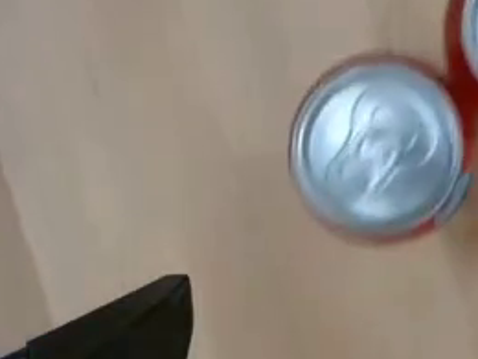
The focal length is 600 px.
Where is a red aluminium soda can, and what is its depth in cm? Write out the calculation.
Location: (383, 131)
Endpoints: (371, 240), (391, 55)
Span in pixels = √((391 - 371)² + (240 - 55)²) = 186 px
Real span ≈ 6.0 cm
Distance = focal length · real span / span in pixels = 600 · 6.0 / 186 = 19.4 cm
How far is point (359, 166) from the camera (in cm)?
19.2
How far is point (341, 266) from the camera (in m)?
0.325
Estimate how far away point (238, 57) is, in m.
0.323
